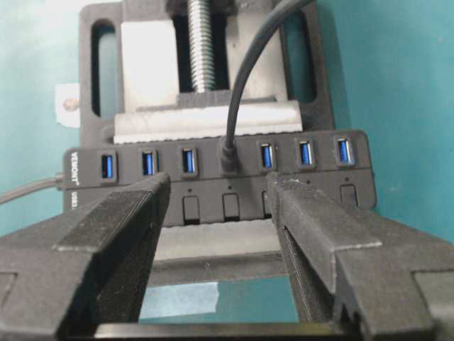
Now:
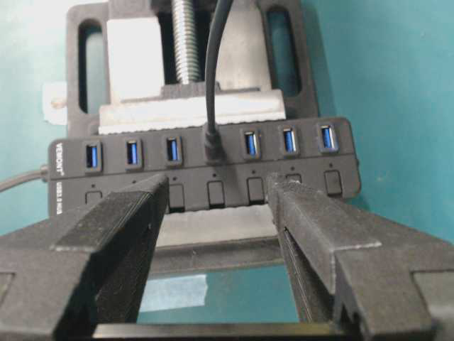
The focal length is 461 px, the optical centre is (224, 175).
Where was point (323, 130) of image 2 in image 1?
[340, 143]
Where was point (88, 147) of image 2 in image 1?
[103, 157]
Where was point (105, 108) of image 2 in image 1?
[120, 116]
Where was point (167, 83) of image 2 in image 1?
[182, 91]
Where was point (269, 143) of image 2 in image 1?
[285, 155]
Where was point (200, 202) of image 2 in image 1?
[215, 214]
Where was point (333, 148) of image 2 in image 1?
[350, 162]
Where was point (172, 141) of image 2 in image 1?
[188, 152]
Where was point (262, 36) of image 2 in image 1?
[279, 42]
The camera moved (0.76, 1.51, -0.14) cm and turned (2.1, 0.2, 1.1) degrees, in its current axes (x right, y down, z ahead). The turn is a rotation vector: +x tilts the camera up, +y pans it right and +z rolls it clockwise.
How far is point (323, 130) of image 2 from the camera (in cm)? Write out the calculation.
In image 1: (340, 143)
Lens distortion: small
Without the rotation = (340, 143) rotated by (-2.1, -0.2, -1.1) degrees = (338, 158)
Disparity in y = 158 − 130 = 28 px
Pixels from centre = 158 − 175 = -17 px
Depth = (focal length × move down − pixels from centre × move ahead) ÷ disparity = (461 × 1.51 − (-17) × (-0.14)) ÷ 28 = (696.11 − 2.38) ÷ 28 = 693.73 ÷ 28 = 24.8 cm
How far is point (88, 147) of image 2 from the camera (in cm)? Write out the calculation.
In image 1: (103, 157)
Lens distortion: small
Without the rotation = (103, 157) rotated by (-2.1, -0.2, -1.1) degrees = (101, 176)
Disparity in y = 176 − 147 = 29 px
Pixels from centre = 176 − 175 = 1 px
Depth = (focal length × move down − pixels from centre × move ahead) ÷ disparity = (461 × 1.51 − 1 × (-0.14)) ÷ 29 = (696.11 − (-0.14)) ÷ 29 = 696.25 ÷ 29 = 24.0 cm
